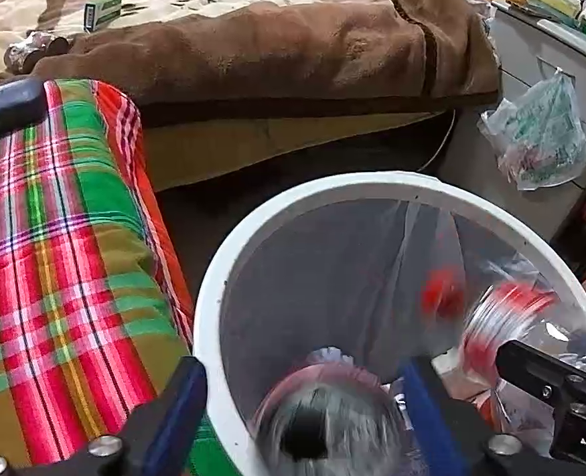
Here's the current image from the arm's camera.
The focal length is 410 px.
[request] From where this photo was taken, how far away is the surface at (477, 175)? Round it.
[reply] About 98cm
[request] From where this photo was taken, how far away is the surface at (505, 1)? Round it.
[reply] About 72cm
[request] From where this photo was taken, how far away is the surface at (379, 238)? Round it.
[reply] About 28cm
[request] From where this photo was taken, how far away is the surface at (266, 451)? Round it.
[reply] About 14cm
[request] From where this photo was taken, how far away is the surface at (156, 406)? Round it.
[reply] About 9cm
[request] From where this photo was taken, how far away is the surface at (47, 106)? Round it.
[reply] About 30cm
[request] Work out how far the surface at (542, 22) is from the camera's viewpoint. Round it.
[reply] About 67cm
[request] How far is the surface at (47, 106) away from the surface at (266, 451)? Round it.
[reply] About 33cm
